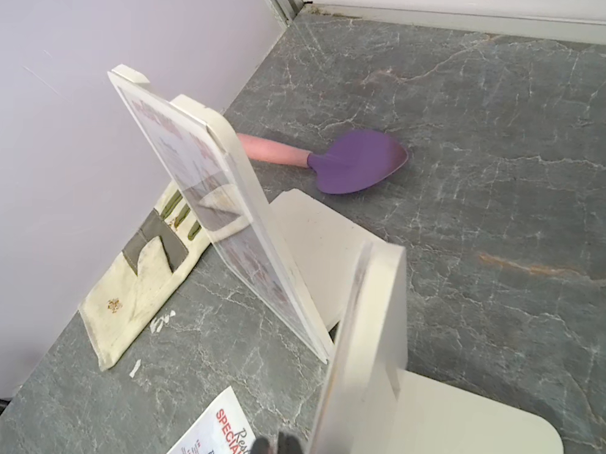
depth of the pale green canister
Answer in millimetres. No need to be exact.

not found

I'd like the distance from the camera to the trowel. Answer in millimetres. No need to be exact.

400

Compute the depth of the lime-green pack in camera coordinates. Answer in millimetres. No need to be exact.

not visible

